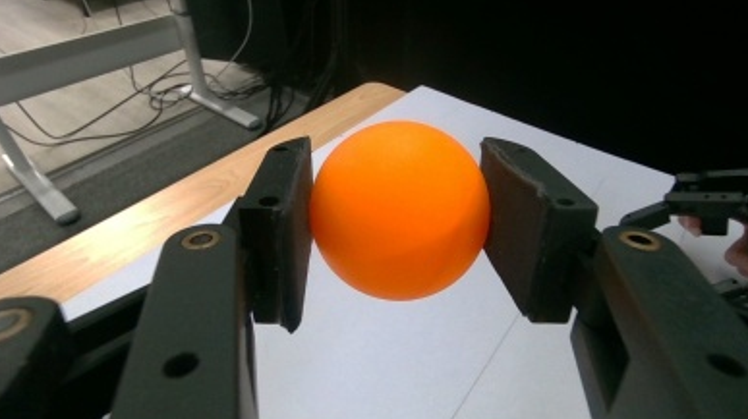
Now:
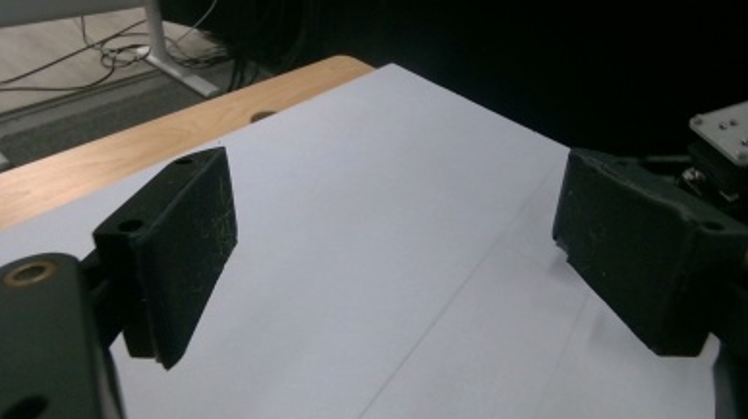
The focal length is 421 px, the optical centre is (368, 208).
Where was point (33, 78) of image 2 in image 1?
[93, 127]
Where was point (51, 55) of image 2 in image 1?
[106, 104]
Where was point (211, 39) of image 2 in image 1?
[248, 70]
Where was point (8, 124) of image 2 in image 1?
[74, 173]
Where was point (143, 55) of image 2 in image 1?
[187, 93]
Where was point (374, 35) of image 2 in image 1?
[403, 49]
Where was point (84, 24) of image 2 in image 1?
[132, 71]
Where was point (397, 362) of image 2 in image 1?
[450, 417]
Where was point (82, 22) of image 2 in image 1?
[130, 70]
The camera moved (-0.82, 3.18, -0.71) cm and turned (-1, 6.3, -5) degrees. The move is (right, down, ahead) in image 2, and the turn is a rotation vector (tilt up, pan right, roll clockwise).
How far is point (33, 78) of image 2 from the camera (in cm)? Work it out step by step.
Match in image 1: (93, 127)
Lens distortion: small
With the camera's turn undone = (93, 127) rotated by (1, -6.3, 5) degrees = (30, 84)
Disparity in y = 84 - 78 = 6 px, too small to triangulate
Depth ≈ 170.5 cm
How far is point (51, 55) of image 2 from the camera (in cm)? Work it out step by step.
Match in image 1: (106, 104)
Lens distortion: small
With the camera's turn undone = (106, 104) rotated by (1, -6.3, 5) degrees = (47, 61)
Disparity in y = 61 - 55 = 6 px, too small to triangulate
Depth ≈ 186.3 cm
